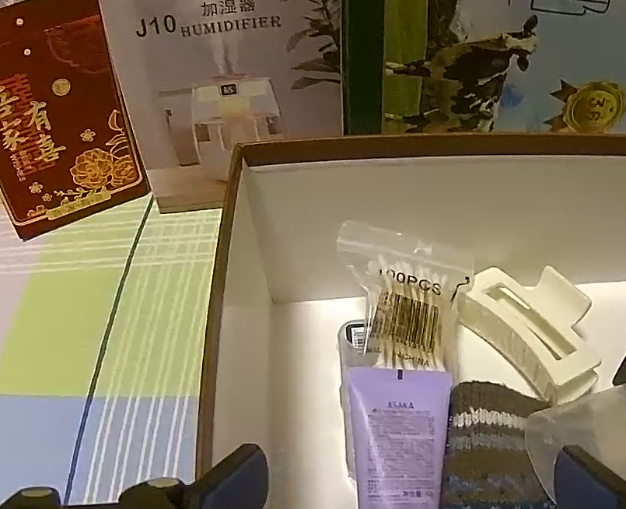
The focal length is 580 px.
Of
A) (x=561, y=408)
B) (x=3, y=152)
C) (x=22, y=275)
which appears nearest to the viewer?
(x=561, y=408)

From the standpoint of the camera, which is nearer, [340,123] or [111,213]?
[340,123]

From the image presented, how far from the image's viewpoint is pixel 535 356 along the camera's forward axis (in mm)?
263

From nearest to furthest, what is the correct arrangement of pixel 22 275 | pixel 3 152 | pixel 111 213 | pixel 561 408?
pixel 561 408 < pixel 3 152 < pixel 22 275 < pixel 111 213

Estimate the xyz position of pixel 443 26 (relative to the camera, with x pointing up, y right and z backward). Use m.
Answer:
(0.129, 0.068, -0.302)

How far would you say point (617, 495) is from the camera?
0.315 feet

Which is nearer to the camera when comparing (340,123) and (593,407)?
(593,407)

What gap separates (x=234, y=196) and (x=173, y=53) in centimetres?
12.0

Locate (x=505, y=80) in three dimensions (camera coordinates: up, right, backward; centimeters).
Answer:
(10.8, 11.3, -32.9)

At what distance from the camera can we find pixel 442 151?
0.849 ft

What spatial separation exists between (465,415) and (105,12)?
278 mm

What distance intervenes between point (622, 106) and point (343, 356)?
0.824 feet

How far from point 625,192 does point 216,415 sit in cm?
23.0

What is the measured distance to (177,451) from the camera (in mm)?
285

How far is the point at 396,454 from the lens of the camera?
0.741 feet

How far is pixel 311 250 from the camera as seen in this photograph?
307 mm

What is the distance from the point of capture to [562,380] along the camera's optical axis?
0.249 metres

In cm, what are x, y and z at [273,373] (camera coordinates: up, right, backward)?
(-6.3, -2.2, -30.5)

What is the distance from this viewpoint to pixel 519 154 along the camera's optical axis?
257 mm

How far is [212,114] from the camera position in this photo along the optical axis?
342 millimetres

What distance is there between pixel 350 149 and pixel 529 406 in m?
0.146

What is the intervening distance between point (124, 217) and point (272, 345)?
0.539 ft

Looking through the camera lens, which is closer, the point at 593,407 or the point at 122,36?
the point at 593,407
